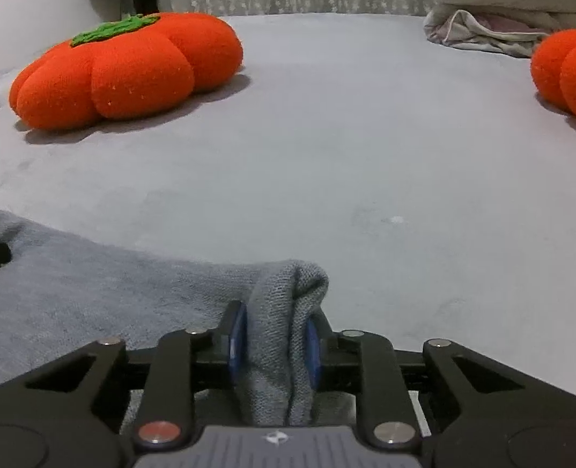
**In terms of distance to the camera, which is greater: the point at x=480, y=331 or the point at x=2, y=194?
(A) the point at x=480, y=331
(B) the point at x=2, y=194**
B

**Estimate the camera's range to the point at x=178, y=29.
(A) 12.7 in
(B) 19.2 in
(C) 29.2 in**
B

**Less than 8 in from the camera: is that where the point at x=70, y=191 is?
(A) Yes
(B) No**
B

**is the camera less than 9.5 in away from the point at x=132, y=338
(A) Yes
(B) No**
A

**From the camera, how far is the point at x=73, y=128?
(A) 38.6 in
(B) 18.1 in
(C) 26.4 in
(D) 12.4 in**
B

